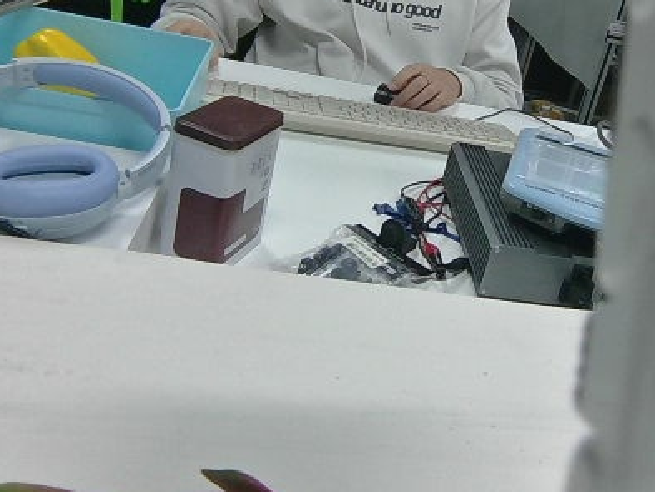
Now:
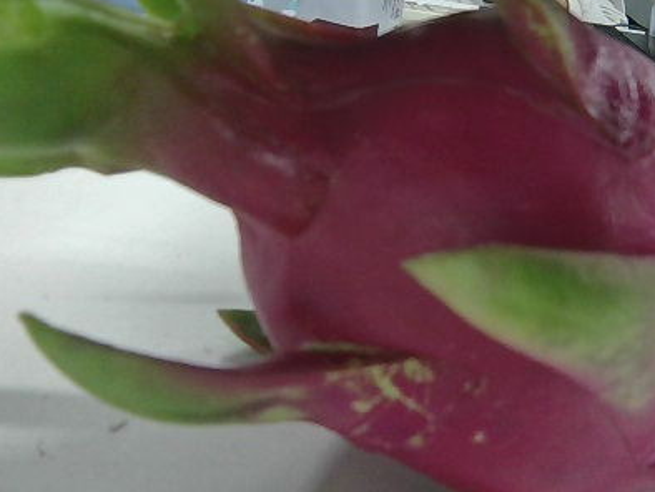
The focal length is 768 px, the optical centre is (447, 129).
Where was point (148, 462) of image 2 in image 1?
out of view
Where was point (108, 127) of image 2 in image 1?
out of view
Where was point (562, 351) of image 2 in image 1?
out of view
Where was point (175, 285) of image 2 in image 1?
out of view
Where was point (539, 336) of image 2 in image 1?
out of view
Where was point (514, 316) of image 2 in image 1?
out of view
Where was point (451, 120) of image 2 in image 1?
out of view
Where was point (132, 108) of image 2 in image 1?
out of view
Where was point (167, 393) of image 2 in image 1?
out of view
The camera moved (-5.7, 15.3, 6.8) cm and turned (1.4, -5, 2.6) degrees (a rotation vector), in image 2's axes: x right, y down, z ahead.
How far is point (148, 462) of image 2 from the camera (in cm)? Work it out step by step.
In image 1: out of view, so can't triangulate
Estimated depth ~ 16.5 cm
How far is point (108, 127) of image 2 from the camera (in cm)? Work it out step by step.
In image 1: out of view, so can't triangulate
Estimated depth ~ 9.8 cm
